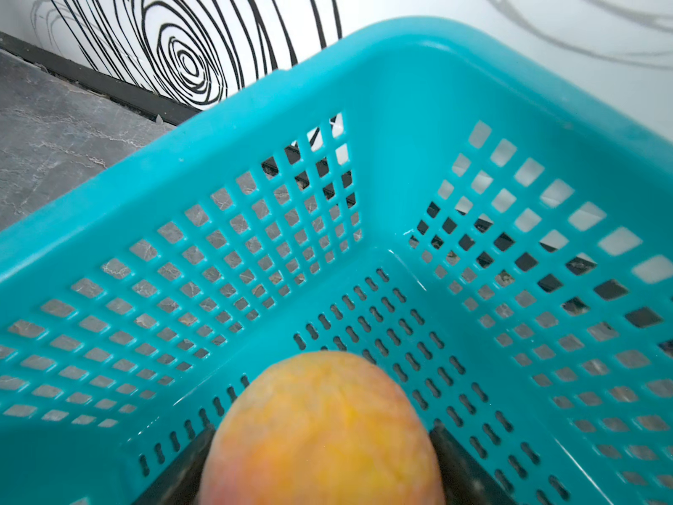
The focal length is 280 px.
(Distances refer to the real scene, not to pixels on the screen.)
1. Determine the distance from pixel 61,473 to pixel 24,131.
Around 29.4 centimeters.
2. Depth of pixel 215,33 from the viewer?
I'd estimate 21.2 centimeters.
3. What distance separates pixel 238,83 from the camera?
Maybe 23.7 centimeters.
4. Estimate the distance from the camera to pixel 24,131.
Approximately 25.0 centimeters.
